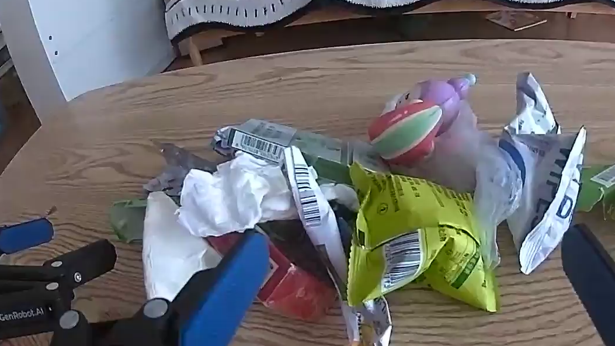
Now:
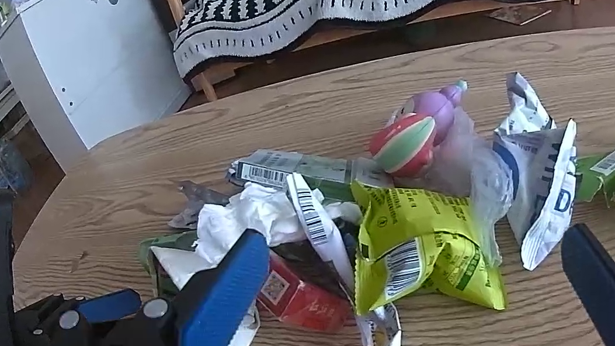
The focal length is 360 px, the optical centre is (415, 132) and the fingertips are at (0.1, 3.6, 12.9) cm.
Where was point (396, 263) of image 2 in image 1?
[395, 254]
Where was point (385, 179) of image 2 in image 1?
[382, 165]
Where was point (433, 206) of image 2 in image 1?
[436, 197]
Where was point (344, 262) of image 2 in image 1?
[337, 247]
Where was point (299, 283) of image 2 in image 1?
[290, 266]
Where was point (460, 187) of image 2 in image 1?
[461, 182]
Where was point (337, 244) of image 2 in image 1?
[331, 228]
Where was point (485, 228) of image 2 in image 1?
[488, 226]
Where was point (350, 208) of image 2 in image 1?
[344, 191]
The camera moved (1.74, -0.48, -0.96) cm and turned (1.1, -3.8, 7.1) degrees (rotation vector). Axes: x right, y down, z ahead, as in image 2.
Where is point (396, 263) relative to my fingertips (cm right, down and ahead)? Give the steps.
Same point in image 1: (395, 254)
Lens distortion: small
Corrected for the turn = (395, 254) rotated by (-1.1, 3.8, -7.1) degrees = (435, 262)
Parallax in x = 435 - 396 = 39 px
Pixels from centre = 435 - 415 = 20 px
Depth = (focal length × move right - pixels from centre × move ahead) / parallax = (360 × 1.74 - 20 × (-0.96)) / 39 = (626.4 - (-19.2)) / 39 = 645.6 / 39 = 16.6 cm
Right of the camera ≈ -0.9 cm
Down from the camera ≈ 6.3 cm
From the fingertips = (right, down, depth) - fingertips = (-0.9, 6.3, 16.6) - (0.1, 3.6, 12.9) = (-1.0, 2.7, 3.7) cm
Is that point where the fingertips would close? no
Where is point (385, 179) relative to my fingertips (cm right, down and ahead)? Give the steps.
Same point in image 1: (382, 165)
Lens distortion: small
Corrected for the turn = (382, 165) rotated by (-1.1, 3.8, -7.1) degrees = (411, 174)
Parallax in x = 411 - 385 = 26 px
Pixels from centre = 411 - 415 = -4 px
Depth = (focal length × move right - pixels from centre × move ahead) / parallax = (360 × 1.74 - (-4) × (-0.96)) / 26 = (626.4 - 3.84) / 26 = 622.56 / 26 = 23.9 cm
Right of the camera = (x - centre x) × depth / focal length = (385 - 415) × 23.9 / 360 = -2.0 cm
Down from the camera = (y - centre y) × depth / focal length = (179 - 132) × 23.9 / 360 = 3.1 cm
From the fingertips = (right, down, depth) - fingertips = (-2.0, 3.1, 23.9) - (0.1, 3.6, 12.9) = (-2.1, -0.5, 11.0) cm
Is that point where the fingertips would close? no
